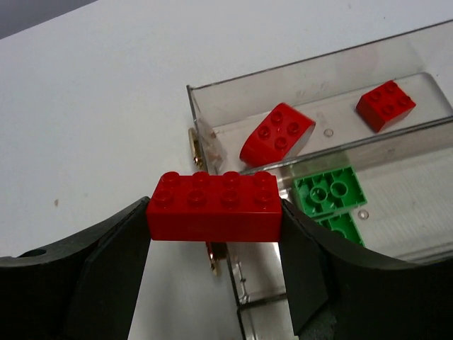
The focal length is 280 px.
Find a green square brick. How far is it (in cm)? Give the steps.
Location: (329, 193)
Edges: (323, 172), (333, 214)
Size in pixels = √((333 - 323)² + (214 - 172)²) = 43 px
Real size ≈ 3.4 cm
Distance from the camera = focal length · real size / size in pixels = 280 · 3.4 / 43 = 22.1 cm
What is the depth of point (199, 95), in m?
0.220
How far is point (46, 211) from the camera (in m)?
0.262
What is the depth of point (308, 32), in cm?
30.0
